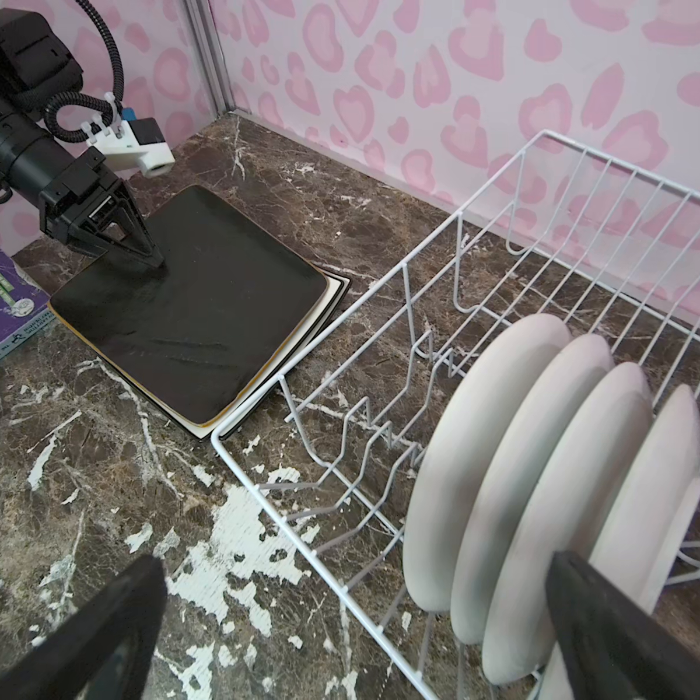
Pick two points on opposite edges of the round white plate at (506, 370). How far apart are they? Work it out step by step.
Real size ≈ 15.9 cm
Edges: (409, 592), (533, 314)
Apparent size = √((533 - 409)² + (592 - 314)²) = 304 px
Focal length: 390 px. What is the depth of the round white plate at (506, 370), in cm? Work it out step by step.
Depth = focal length · real size / apparent size = 390 · 15.9 / 304 = 20.4 cm
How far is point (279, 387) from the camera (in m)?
0.407
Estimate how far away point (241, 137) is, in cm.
64.4
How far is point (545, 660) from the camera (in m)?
0.186
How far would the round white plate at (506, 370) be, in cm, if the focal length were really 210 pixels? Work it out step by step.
Depth = focal length · real size / apparent size = 210 · 15.9 / 304 = 11.0 cm
